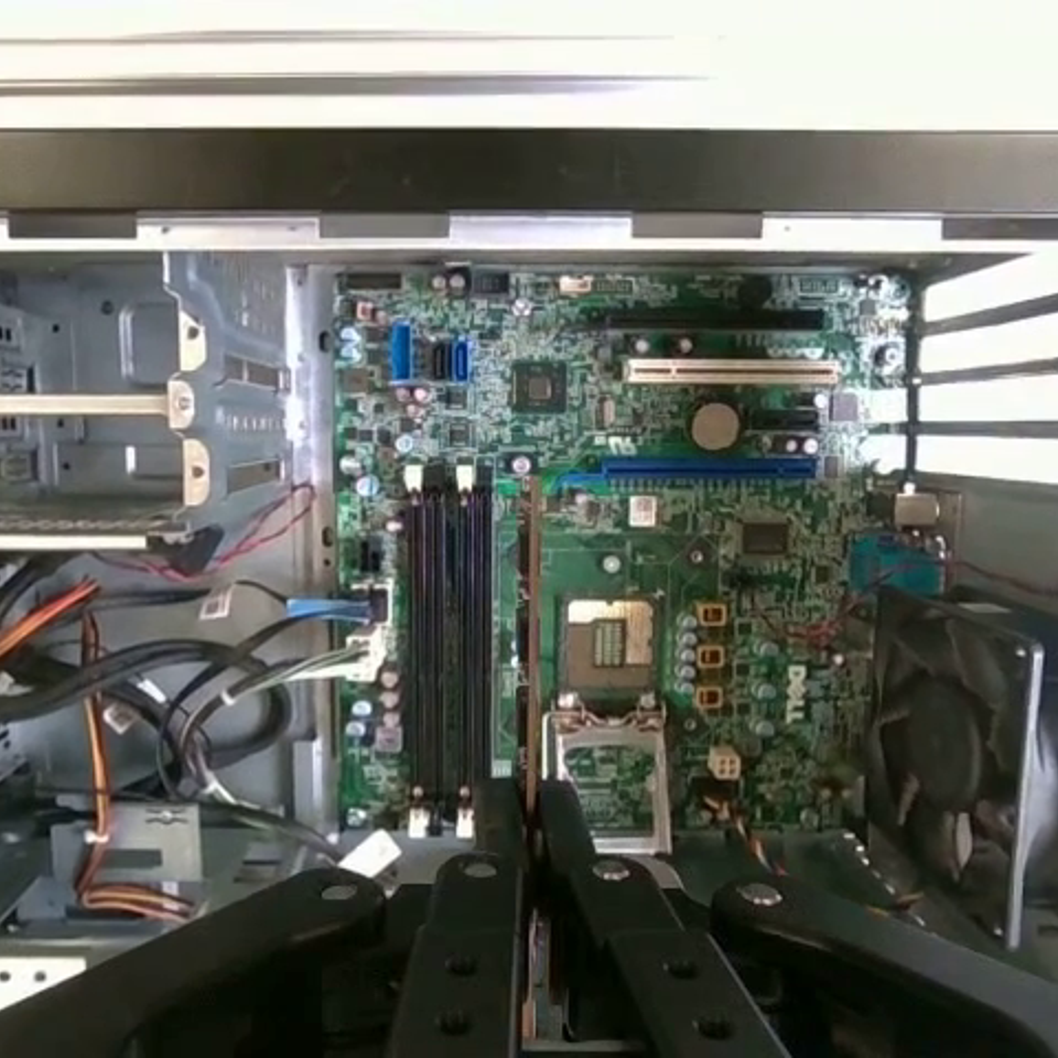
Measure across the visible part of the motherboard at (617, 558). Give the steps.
Physical size: about 22.8 cm
Opposite edges: (340, 553), (869, 564)
Size in the image = sqrt((869 - 340)^2 + (564 - 553)^2) = 529 px
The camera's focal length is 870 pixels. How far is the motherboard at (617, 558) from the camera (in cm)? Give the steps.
Distance from the camera = focal length * physical size / size in the image = 870 * 22.8 / 529 = 37.5 cm
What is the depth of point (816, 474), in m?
0.365
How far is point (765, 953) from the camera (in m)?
0.100
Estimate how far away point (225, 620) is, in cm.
38.0
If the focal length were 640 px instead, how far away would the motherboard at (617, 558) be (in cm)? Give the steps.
Distance from the camera = focal length * physical size / size in the image = 640 * 22.8 / 529 = 27.6 cm
